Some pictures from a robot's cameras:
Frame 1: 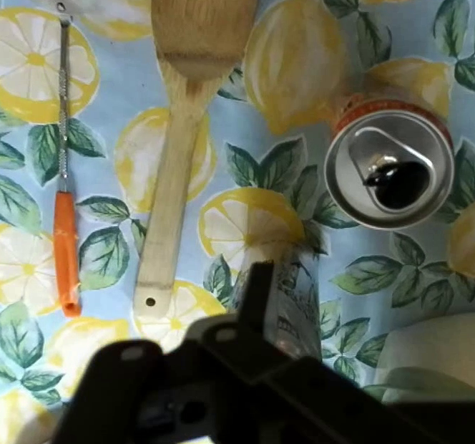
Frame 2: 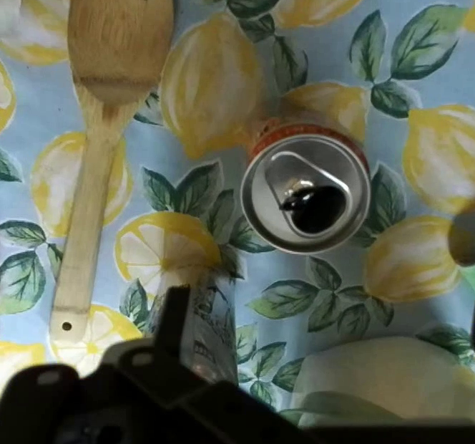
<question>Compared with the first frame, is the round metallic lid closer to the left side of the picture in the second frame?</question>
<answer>Yes.</answer>
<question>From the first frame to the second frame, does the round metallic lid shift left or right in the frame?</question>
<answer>Left.</answer>
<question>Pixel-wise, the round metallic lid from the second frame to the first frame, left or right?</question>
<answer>Right.</answer>
